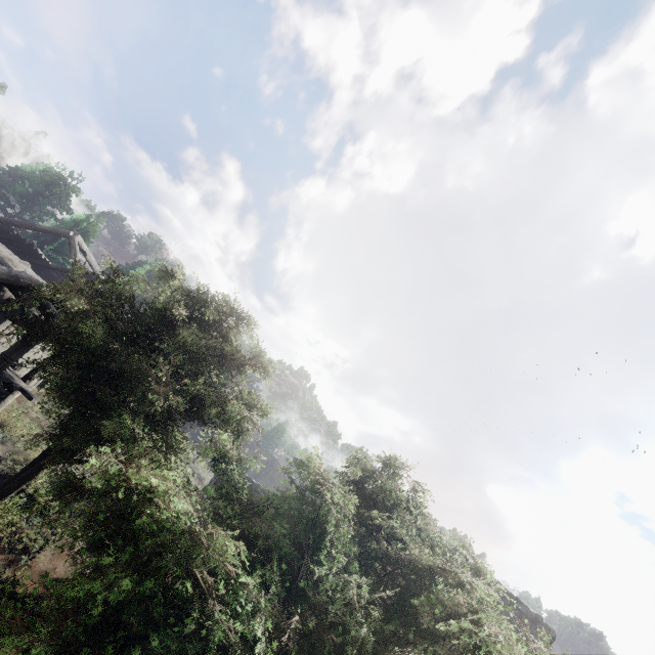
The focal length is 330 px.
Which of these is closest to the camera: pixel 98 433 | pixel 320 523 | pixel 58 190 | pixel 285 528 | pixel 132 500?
pixel 132 500

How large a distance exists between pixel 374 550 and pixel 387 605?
1878mm

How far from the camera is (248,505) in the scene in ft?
15.8

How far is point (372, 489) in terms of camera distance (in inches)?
294

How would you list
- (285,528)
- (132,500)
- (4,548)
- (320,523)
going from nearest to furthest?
1. (132,500)
2. (285,528)
3. (320,523)
4. (4,548)

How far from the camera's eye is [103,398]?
8.02m

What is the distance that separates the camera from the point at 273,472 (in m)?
46.2

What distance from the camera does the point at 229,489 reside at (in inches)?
188

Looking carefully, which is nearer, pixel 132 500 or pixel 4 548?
pixel 132 500

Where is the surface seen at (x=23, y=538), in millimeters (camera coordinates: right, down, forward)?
(-8956, 6216, 9633)

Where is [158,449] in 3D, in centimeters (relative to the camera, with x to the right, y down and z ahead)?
(-415, 299, 802)

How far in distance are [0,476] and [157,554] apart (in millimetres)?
13024

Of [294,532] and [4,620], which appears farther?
[294,532]

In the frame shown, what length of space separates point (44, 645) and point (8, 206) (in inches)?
1655

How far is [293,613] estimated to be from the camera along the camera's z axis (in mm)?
4234

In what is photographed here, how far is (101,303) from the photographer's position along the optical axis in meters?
9.72

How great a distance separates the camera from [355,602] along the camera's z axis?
4.08 metres

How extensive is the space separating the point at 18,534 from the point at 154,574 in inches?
440

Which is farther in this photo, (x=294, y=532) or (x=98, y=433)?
(x=98, y=433)

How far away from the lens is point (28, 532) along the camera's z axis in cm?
991

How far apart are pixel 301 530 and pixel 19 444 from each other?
14.6m

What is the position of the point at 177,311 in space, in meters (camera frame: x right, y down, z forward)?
(-4.24, -0.45, 9.27)

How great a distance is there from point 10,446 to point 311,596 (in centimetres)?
1499
